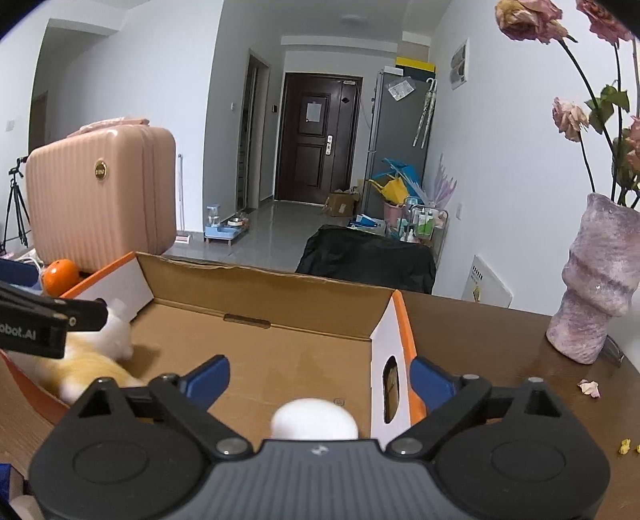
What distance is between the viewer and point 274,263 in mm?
2483

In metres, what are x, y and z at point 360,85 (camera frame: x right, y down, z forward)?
(0.571, -2.971, 3.587)

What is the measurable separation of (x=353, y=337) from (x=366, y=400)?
9.1 centimetres

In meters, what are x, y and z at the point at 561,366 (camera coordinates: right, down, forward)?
(0.336, 0.108, 0.305)

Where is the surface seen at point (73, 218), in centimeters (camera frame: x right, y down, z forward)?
(-38.4, -11.0, 33.2)

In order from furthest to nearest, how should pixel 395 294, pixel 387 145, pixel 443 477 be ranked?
pixel 387 145 > pixel 395 294 > pixel 443 477

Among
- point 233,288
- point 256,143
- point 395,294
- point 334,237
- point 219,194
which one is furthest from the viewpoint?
point 256,143

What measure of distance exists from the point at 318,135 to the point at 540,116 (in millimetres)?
3842

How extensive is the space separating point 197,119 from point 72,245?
93.03 inches

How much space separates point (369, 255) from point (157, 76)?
266.4 cm

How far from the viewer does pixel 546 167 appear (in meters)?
0.70

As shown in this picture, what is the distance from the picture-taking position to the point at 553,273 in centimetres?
66.3

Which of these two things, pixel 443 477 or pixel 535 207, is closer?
pixel 443 477

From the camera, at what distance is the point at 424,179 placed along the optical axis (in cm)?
247.4

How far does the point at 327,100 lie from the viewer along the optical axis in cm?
377.2

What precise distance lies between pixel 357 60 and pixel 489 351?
4551 millimetres

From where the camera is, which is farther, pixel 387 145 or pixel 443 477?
pixel 387 145

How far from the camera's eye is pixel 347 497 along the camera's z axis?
0.04 m

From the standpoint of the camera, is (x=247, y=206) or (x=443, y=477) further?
(x=247, y=206)

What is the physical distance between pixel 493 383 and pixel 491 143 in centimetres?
130.0

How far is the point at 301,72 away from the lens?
354.8 centimetres

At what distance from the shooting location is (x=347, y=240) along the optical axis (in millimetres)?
1109

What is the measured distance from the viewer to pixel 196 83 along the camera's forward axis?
1.97m
